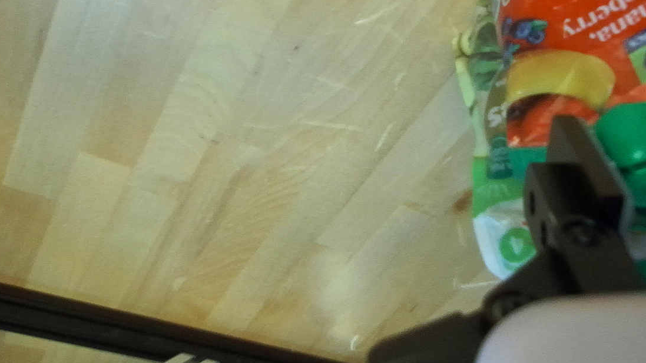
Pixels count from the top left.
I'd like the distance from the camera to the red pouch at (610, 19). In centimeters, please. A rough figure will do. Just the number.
18

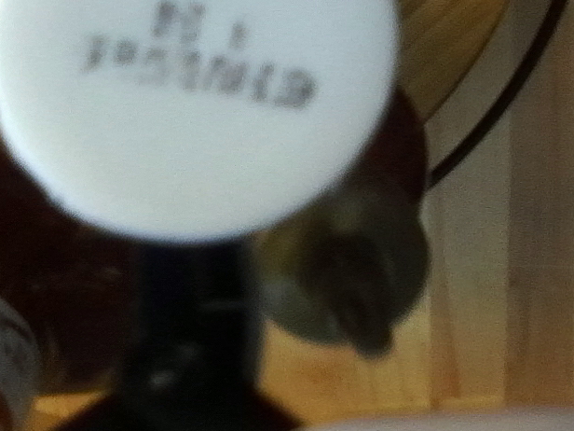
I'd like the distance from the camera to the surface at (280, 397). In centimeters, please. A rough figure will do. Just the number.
39

